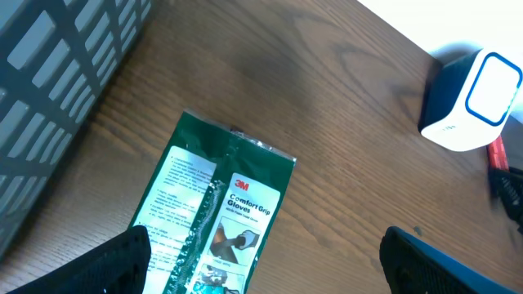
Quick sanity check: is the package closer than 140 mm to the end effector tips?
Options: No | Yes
No
